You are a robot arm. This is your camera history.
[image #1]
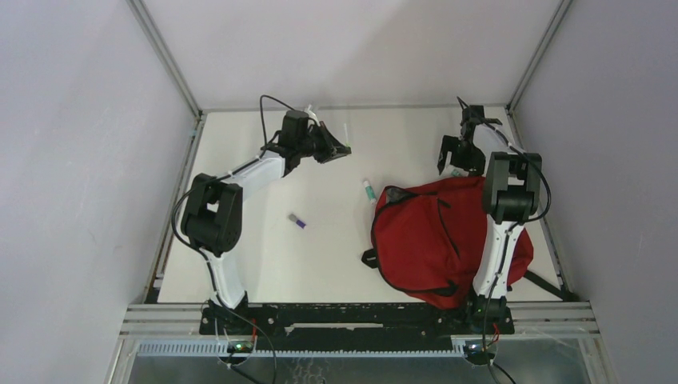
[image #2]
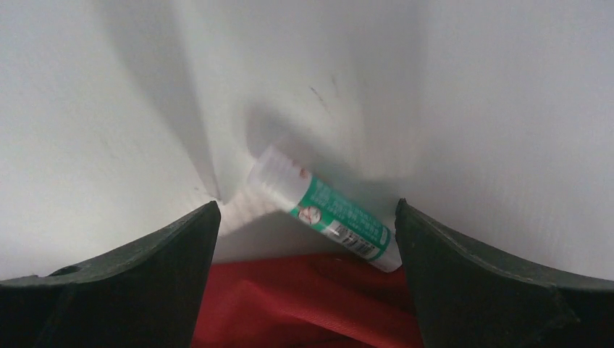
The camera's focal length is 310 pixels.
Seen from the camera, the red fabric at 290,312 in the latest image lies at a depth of 14.6 centimetres.
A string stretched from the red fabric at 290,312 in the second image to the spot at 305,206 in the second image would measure 5.4 centimetres.
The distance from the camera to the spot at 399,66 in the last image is 11.5 centimetres.
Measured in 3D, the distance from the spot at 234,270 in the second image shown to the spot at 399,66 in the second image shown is 12.4 centimetres.
